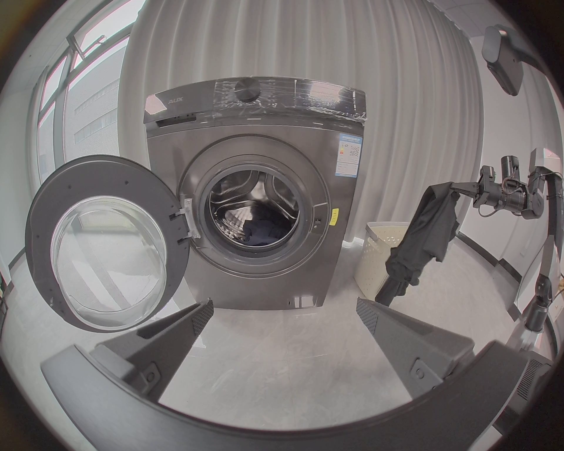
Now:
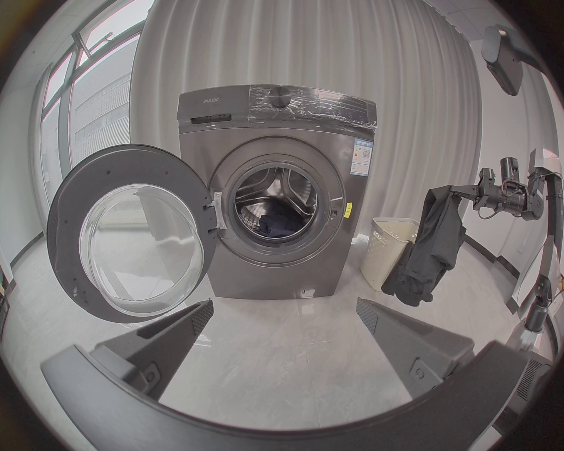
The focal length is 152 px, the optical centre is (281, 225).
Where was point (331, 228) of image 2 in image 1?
[316, 237]
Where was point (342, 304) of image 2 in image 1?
[332, 315]
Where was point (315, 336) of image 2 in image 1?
[300, 351]
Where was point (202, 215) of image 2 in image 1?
[169, 225]
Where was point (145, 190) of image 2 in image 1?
[107, 202]
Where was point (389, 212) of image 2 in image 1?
[386, 216]
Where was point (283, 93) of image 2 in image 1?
[250, 85]
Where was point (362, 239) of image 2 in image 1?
[358, 243]
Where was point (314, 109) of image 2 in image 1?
[288, 100]
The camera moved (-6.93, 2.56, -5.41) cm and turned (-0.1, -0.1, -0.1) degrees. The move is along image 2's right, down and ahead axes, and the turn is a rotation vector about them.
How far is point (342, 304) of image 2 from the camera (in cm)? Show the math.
Match in image 1: (332, 315)
Lens distortion: too large to triangulate
Depth ~ 69.0 cm
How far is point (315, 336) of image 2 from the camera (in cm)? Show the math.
Match in image 1: (300, 351)
Lens distortion: too large to triangulate
Depth ~ 54.4 cm
